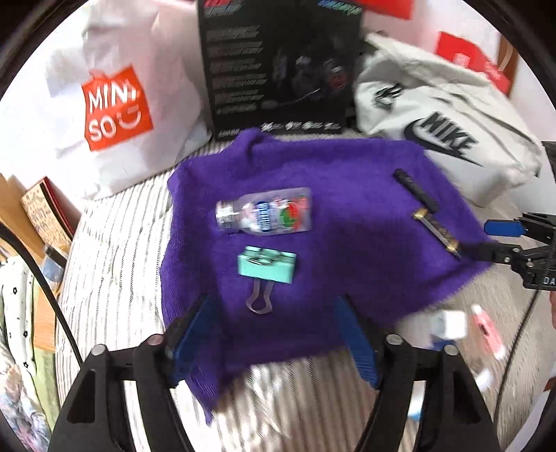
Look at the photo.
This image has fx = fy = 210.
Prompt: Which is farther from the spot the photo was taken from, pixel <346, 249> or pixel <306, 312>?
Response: Pixel <346, 249>

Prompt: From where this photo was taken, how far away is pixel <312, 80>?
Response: 22.8 centimeters

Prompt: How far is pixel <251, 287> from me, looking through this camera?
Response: 17.4 centimeters

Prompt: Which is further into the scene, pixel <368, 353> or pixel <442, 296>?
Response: Pixel <442, 296>

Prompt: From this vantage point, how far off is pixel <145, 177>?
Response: 24.6 centimeters

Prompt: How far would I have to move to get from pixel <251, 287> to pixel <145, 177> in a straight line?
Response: 21.5 centimeters

